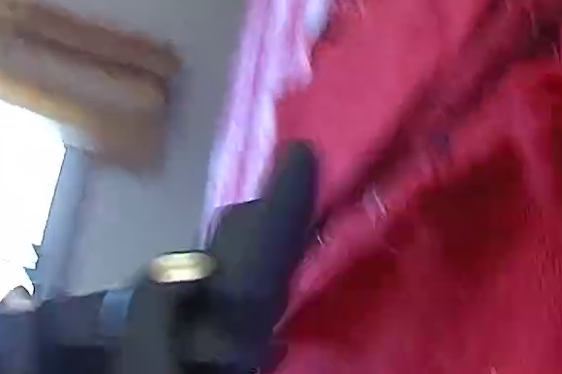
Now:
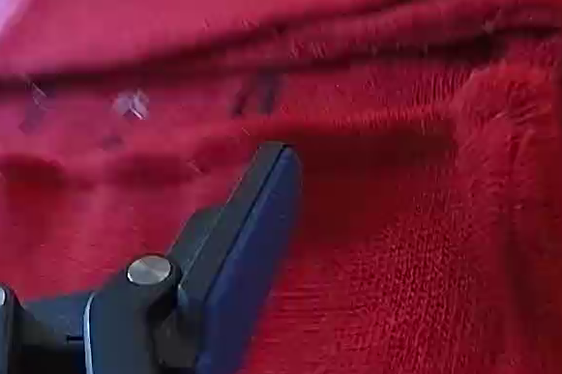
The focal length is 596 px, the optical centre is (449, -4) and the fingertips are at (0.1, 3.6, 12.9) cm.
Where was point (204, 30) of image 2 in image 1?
[382, 124]
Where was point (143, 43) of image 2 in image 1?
[354, 156]
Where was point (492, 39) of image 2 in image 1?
[551, 27]
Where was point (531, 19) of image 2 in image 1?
[552, 3]
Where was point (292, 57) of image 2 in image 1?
[441, 115]
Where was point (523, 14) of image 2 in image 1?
[545, 2]
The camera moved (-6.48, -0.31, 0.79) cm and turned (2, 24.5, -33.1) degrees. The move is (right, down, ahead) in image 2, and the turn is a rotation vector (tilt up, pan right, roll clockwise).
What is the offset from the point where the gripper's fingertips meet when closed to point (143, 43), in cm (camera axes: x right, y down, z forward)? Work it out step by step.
In image 1: (354, 156)
Lens distortion: too large to triangulate
Depth ≈ 22.8 cm
Right of the camera ≈ -13.0 cm
Down from the camera ≈ 2.0 cm
From the fingertips = (right, down, depth) - fingertips = (-13.0, 2.0, 22.8) - (0.1, 3.6, 12.9) = (-13.1, -1.6, 9.9) cm
Would the fingertips close on that exact spot? no
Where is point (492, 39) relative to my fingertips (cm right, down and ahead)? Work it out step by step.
In image 1: (551, 27)
Lens distortion: small
With the camera's turn undone = (551, 27) rotated by (-2, -24.5, 33.1) degrees = (265, 26)
Disparity in x = 265 - 492 = -227 px
Pixels from centre = 265 - 449 = -184 px
Depth = (focal length × move right - pixels from centre × move ahead) / disparity = (596 × (-6.48) - (-184) × 0.79) / (-227) = (-3862.08 - (-145.36)) / (-227) = -3716.72 / (-227) = 16.4 cm
Right of the camera = (x - centre x) × depth / focal length = (492 - 449) × 16.4 / 596 = 1.2 cm
Down from the camera = (y - centre y) × depth / focal length = (39 - (-4)) × 16.4 / 596 = 1.2 cm
From the fingertips = (right, down, depth) - fingertips = (1.2, 1.2, 16.4) - (0.1, 3.6, 12.9) = (1.1, -2.4, 3.5) cm
Would the fingertips close on that exact spot? no
